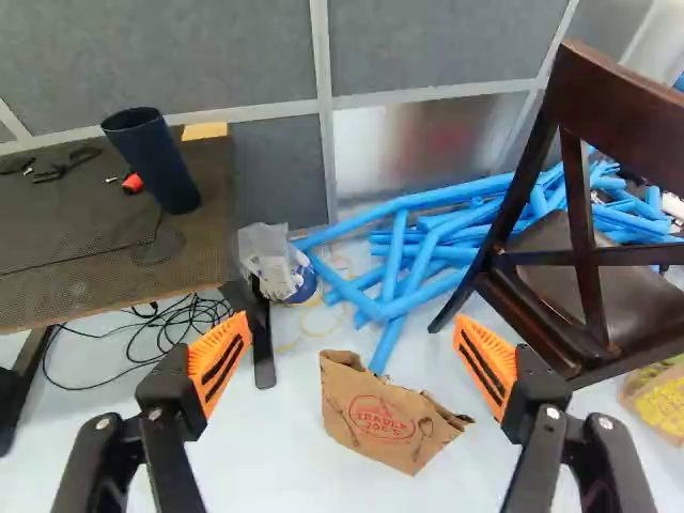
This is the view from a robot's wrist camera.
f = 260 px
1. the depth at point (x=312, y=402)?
85.8 cm
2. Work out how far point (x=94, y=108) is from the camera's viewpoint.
66.8 cm
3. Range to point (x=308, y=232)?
120.5 cm
